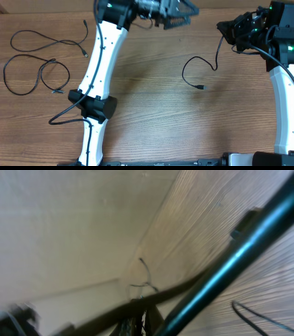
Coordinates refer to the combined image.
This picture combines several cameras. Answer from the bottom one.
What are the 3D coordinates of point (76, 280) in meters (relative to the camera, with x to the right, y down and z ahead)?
(-0.401, 0.160, 0.860)

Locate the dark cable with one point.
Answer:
[106,317]

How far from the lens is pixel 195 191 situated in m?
0.44

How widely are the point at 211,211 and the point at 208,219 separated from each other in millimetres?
22

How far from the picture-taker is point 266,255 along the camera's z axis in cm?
31.5

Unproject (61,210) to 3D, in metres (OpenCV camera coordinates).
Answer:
(-0.244, -0.120, 0.429)

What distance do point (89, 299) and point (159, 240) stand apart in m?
0.70

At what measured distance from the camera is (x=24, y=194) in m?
0.35

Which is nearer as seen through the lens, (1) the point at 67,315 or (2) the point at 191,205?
(2) the point at 191,205

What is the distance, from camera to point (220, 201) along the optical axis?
37.9 cm

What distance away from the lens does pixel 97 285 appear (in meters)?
1.08

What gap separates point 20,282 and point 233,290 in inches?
32.74

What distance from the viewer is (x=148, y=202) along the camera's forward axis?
54.2cm

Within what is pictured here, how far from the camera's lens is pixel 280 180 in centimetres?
27.9

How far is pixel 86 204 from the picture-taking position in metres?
0.44

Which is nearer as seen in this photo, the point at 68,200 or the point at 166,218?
the point at 68,200

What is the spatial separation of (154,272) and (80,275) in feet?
1.41

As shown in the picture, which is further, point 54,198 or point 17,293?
point 17,293
